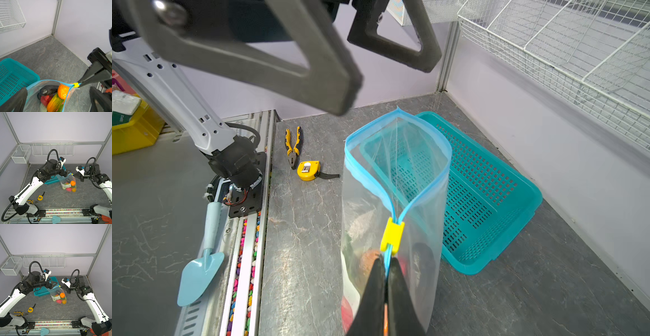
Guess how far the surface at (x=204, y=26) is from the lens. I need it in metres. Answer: roughly 0.066 meters
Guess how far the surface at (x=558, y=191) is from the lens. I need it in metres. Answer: roughly 0.508 meters
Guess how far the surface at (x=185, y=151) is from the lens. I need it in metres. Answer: roughly 0.590 meters
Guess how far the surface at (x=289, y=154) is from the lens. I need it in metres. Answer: roughly 0.575 meters
